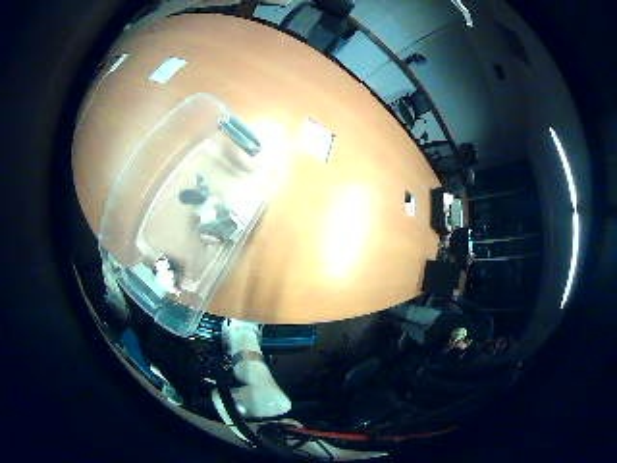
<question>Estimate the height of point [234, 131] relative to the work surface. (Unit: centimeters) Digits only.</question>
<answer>15.6</answer>
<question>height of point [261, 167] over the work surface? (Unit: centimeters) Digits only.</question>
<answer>2.6</answer>
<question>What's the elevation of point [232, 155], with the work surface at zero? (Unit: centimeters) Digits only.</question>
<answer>1.6</answer>
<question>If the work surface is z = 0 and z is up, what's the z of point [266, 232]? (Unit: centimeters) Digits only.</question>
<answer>0.0</answer>
